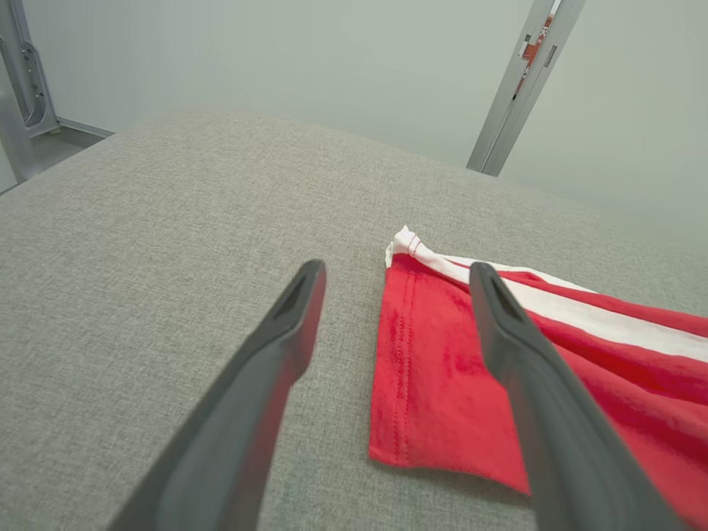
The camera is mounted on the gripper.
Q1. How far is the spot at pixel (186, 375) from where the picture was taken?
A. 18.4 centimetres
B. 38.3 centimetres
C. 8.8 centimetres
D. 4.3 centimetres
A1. A

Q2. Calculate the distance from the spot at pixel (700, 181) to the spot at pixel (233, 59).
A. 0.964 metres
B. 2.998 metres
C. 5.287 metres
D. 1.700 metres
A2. A

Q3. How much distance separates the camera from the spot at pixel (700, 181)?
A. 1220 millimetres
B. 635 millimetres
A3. B

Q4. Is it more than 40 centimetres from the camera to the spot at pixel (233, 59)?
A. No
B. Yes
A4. B

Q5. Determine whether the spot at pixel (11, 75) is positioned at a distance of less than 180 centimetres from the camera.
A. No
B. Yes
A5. B

